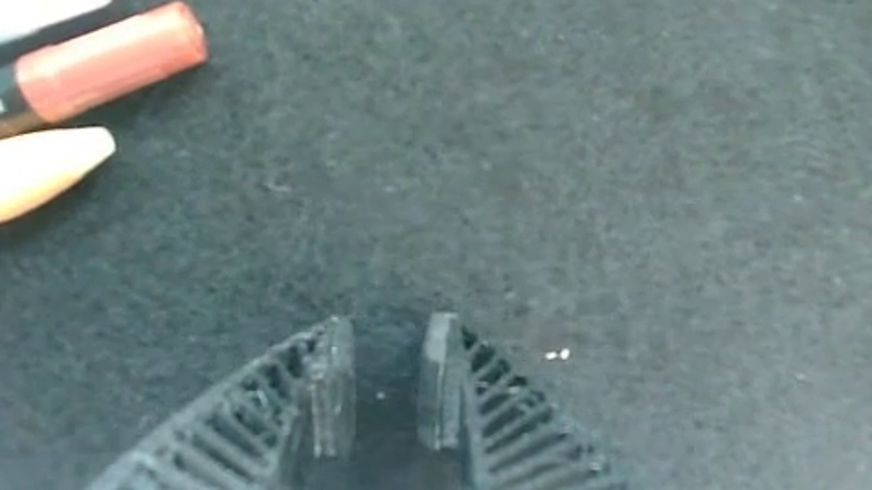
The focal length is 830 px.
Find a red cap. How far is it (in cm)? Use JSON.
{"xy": [111, 61], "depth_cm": 13.1}
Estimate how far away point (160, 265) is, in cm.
14.1
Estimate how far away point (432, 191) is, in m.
0.139
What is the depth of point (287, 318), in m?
0.141
